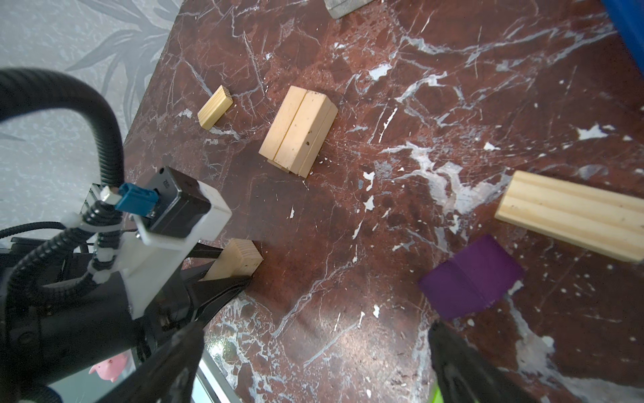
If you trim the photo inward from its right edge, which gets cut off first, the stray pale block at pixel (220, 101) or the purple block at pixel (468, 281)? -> the purple block
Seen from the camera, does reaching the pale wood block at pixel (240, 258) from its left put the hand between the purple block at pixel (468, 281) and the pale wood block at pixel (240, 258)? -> no
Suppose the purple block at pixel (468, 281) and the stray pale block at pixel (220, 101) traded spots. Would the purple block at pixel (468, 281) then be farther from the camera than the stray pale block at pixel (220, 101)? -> yes
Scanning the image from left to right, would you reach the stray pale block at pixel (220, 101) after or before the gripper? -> before
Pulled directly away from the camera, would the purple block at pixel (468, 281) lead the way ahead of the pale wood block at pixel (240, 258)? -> no
